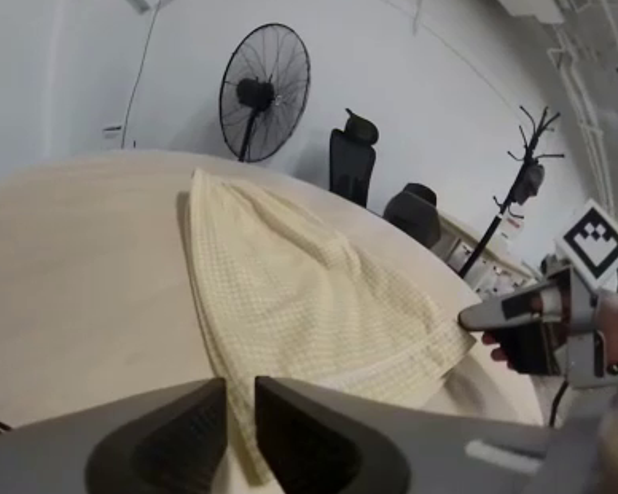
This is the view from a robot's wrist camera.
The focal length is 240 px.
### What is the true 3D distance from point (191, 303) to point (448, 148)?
268.0cm

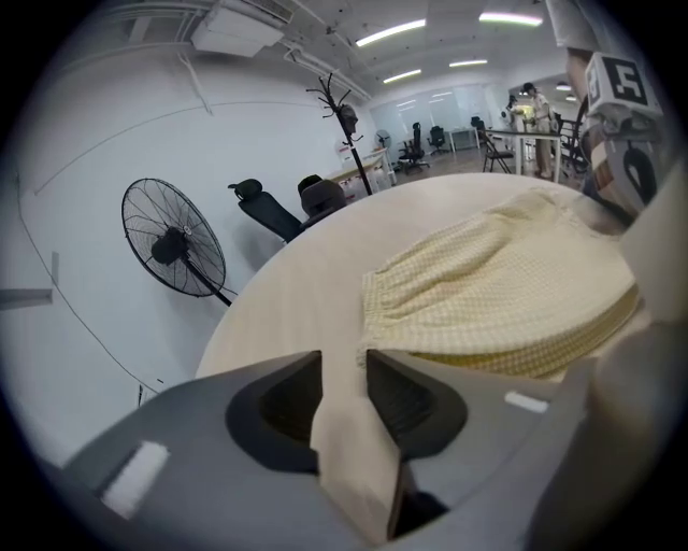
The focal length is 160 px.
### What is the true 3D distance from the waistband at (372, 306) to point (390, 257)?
12.0cm

